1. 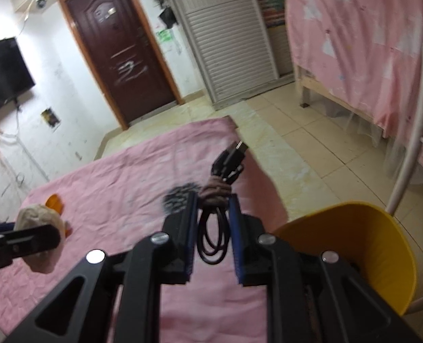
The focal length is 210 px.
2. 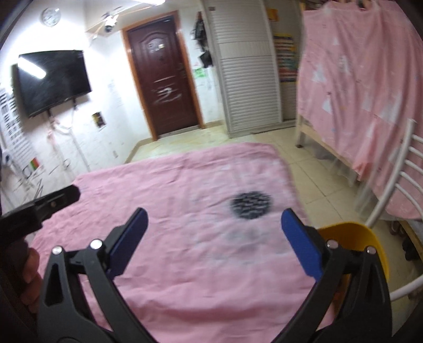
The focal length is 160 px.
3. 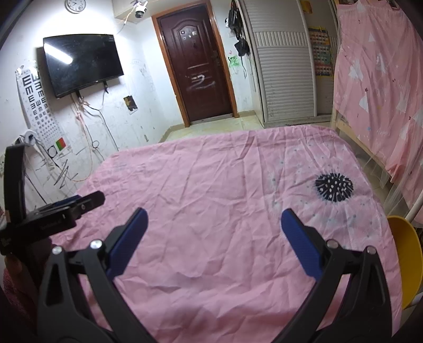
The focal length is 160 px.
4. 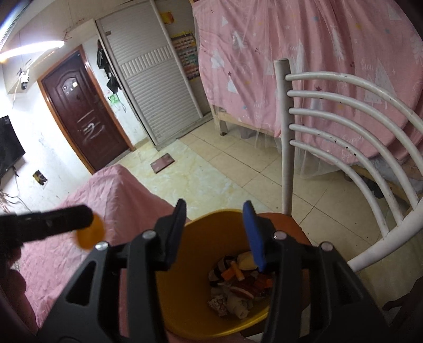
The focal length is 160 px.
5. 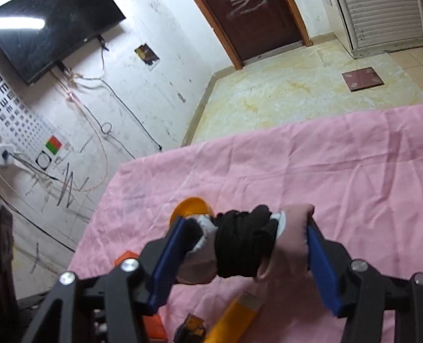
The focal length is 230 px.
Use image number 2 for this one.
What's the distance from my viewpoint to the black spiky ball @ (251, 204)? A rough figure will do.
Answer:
About 0.2 m.
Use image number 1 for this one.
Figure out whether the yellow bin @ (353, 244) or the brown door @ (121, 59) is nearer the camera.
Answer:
The yellow bin, it seems.
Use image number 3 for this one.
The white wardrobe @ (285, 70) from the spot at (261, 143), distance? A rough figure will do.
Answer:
Close to 1.8 m.
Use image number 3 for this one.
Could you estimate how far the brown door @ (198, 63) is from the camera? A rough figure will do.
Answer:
2.1 m, roughly.
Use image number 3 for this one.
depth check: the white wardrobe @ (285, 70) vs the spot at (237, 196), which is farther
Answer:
The white wardrobe @ (285, 70) lies farther out.
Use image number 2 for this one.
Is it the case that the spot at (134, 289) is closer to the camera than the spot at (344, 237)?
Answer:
yes
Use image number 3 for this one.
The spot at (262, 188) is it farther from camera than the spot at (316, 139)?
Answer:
no
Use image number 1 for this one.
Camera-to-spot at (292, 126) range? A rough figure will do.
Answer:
Somewhere near 1.5 m.
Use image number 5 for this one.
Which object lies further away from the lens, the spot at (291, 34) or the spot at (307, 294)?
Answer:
The spot at (291, 34) is further away.
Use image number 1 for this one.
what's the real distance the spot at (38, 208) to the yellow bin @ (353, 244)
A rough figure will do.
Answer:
0.4 m or so.
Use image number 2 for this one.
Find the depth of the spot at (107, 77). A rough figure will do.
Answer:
Depth: 1.7 m.
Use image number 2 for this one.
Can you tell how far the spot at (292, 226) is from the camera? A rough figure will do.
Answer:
Around 0.1 m.
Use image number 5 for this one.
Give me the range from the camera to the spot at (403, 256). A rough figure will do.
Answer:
Looks like 0.1 m.
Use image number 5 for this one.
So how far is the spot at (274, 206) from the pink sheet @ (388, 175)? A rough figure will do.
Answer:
Approximately 0.1 m.
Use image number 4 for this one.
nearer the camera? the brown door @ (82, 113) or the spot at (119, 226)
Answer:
The spot at (119, 226).
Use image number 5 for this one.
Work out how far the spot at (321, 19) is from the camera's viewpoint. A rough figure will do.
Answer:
1.7 m or so.
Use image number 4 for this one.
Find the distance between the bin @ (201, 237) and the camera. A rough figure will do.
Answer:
Looks like 0.3 m.
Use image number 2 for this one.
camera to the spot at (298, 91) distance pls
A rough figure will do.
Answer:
1.3 m, roughly.
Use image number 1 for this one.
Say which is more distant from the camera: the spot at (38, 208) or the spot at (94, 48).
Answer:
The spot at (94, 48).
